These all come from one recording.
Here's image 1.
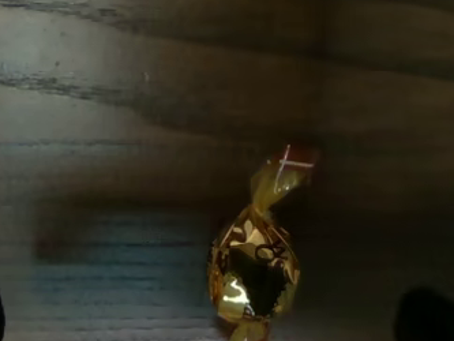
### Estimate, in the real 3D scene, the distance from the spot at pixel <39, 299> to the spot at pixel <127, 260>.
Somewhere around 25 millimetres.

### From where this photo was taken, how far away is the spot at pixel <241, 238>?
It's about 101 millimetres away.

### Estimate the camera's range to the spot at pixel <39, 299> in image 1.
Around 114 millimetres.

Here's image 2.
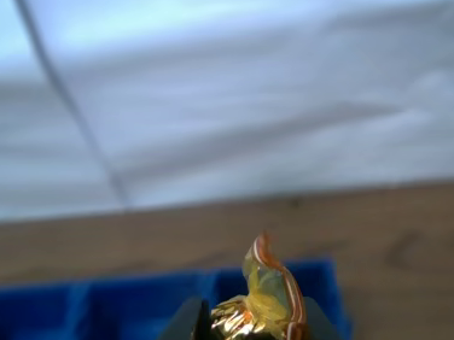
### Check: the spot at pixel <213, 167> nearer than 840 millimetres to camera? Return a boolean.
True

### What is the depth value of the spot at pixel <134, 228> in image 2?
That's 445 millimetres.

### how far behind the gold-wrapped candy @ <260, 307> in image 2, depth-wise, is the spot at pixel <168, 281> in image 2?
By about 225 millimetres.

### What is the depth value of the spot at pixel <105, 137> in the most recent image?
It's roughly 360 millimetres from the lens.

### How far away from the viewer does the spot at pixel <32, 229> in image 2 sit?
About 462 millimetres.

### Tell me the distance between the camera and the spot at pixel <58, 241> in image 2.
I'd say 446 millimetres.

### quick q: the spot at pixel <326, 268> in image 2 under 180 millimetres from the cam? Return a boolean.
False

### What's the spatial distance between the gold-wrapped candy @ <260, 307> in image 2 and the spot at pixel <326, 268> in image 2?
Just about 229 millimetres.

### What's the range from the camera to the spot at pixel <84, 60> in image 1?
Roughly 99 millimetres.

